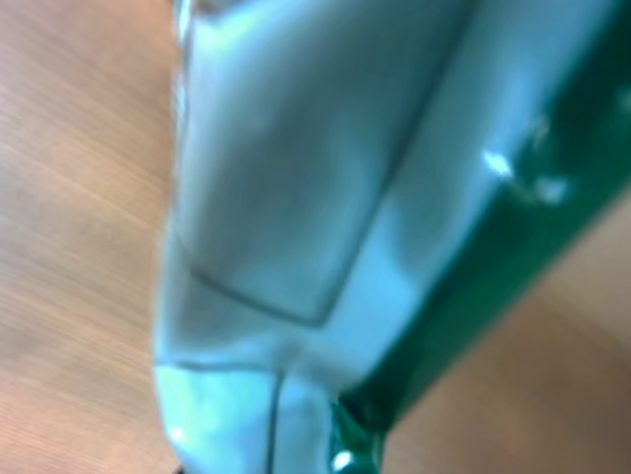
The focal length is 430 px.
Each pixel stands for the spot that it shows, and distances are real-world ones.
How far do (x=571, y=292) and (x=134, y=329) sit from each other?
47.9cm

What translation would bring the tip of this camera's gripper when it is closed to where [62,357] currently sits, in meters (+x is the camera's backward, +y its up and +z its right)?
(-0.150, -0.039, -0.144)

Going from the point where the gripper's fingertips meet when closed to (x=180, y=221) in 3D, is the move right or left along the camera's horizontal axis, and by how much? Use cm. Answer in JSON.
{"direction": "left", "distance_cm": 8.6}

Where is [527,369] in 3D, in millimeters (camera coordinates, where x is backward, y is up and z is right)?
(-476, -140, 223)

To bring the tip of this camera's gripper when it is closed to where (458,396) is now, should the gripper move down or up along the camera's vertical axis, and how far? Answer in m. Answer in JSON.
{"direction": "down", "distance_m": 0.115}

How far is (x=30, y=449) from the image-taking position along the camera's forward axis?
227 millimetres

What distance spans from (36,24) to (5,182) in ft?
0.37

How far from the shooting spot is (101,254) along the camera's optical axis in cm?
26.6

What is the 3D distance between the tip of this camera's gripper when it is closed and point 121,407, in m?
0.21

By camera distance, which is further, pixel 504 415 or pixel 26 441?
pixel 504 415

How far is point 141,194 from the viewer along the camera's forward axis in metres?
0.29

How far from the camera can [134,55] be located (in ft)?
0.99

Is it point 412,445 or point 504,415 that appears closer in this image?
point 412,445

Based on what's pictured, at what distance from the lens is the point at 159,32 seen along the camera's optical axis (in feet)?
1.04

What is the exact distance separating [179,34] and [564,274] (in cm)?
45.5

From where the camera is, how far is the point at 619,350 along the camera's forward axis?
578 millimetres

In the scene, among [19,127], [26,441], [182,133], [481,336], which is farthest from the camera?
[481,336]

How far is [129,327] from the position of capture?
0.880 ft

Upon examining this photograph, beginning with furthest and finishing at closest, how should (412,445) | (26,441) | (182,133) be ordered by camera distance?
(412,445) → (182,133) → (26,441)

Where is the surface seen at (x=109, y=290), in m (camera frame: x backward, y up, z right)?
(-0.265, -0.035, -0.134)

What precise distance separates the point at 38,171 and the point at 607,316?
60.9 centimetres

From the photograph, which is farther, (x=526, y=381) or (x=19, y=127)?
(x=526, y=381)

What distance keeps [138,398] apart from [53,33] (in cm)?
25.2

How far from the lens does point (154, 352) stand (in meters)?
0.27

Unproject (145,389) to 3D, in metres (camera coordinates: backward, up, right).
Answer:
(-0.266, -0.098, -0.110)

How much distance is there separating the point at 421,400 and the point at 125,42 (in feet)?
1.25

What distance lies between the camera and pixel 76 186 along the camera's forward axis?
0.869 ft
